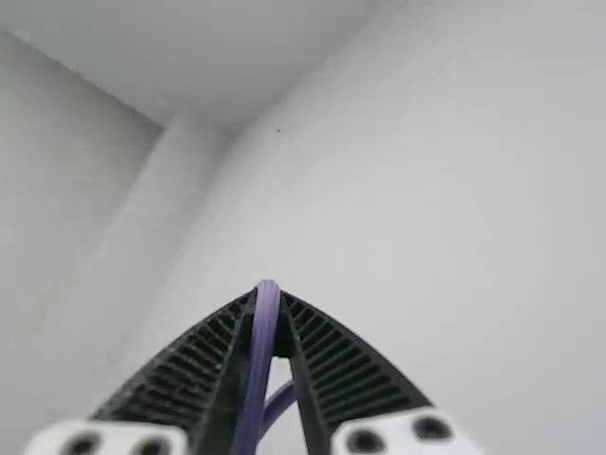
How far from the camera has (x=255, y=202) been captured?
139.0 centimetres

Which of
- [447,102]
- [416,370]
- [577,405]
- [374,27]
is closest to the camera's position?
[577,405]

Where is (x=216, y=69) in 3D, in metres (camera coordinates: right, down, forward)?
(-0.320, -0.612, 1.710)

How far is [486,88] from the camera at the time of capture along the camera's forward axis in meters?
0.743

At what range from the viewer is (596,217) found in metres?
0.484

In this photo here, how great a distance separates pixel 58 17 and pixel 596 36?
183.3cm

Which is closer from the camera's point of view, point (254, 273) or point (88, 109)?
point (254, 273)

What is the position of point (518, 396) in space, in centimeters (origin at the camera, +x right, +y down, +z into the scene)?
(24.0, 18.8, 46.5)

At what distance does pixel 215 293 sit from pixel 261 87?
89.7cm

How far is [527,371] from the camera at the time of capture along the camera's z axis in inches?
18.59

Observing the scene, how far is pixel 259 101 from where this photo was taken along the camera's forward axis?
1.805 meters

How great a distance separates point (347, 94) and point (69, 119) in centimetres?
133.5

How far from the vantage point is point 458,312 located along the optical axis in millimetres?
582

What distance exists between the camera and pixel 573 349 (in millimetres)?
450

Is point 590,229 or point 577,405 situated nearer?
point 577,405

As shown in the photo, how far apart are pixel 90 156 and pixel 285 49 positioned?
99.2 centimetres

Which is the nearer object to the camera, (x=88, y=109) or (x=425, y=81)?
(x=425, y=81)

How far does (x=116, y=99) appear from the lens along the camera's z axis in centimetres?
202.7

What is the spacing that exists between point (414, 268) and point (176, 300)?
1.018 metres

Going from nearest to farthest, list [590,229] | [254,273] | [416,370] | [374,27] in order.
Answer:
[590,229]
[416,370]
[254,273]
[374,27]

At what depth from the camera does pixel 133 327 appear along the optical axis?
5.306ft

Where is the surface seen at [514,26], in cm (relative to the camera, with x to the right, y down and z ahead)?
(38.9, -35.2, 76.7)

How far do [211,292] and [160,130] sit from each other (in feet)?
3.698
